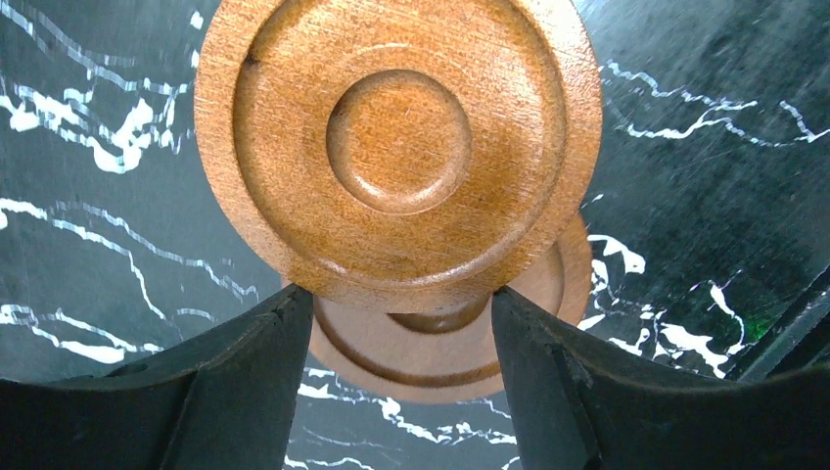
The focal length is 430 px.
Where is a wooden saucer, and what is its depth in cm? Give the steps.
Pixel: (398, 115)
Edge pixels: (202, 156), (595, 156)
Size in pixels = 595 − 202 = 393 px
Physical size ≈ 10.7 cm
Distance from the camera = focal length × physical size / size in pixels = 430 × 10.7 / 393 = 11.7 cm
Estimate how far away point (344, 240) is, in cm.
12.8
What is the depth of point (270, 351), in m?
0.105
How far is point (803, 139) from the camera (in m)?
0.148
